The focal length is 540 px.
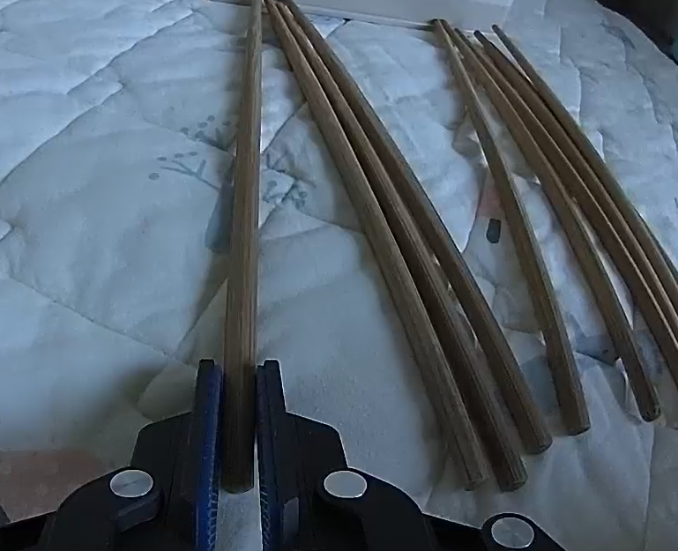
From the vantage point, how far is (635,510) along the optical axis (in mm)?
138

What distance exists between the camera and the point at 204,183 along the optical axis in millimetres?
164

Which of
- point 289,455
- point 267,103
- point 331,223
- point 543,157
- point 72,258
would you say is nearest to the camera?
point 289,455

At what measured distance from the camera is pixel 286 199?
17.0 cm

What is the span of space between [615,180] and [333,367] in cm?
16.9

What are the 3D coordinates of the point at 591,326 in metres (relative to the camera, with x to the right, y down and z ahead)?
(0.089, 0.019, 0.175)

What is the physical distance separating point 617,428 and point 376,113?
144 mm

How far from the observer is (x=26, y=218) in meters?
0.14

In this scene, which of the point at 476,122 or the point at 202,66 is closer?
the point at 202,66

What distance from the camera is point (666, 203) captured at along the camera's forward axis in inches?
9.67

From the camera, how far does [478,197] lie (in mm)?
199

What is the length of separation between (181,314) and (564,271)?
5.28 inches

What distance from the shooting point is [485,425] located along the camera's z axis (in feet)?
0.46

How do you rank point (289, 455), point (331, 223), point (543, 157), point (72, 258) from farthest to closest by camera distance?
point (543, 157), point (331, 223), point (72, 258), point (289, 455)

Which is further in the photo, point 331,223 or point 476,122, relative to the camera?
point 476,122

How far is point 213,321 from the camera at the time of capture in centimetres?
13.6

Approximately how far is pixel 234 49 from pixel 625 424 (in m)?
0.21

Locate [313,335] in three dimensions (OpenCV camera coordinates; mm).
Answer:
(-7, 16, 142)

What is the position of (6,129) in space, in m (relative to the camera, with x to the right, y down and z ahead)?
(-0.111, -0.049, 0.154)

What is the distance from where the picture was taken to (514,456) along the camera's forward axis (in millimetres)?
134

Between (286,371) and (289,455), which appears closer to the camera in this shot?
(289,455)

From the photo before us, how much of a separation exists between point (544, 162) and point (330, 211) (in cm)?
10.6

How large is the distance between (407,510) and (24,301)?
4.14 inches
